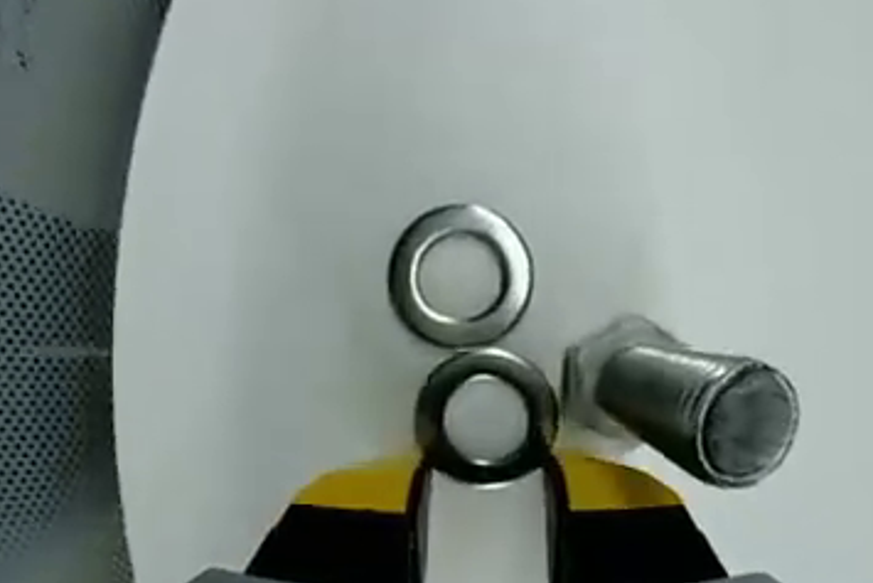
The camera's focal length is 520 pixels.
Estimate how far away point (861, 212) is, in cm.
13.4
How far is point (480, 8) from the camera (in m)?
0.149
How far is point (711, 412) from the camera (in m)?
0.062
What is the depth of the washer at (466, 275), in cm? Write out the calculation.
Real span: about 3.7 cm
Edge pixels: (389, 275), (532, 275)
Span in pixels = 532 - 389 = 143 px
Depth = focal length * real span / span in pixels = 520 * 3.7 / 143 = 13.5 cm
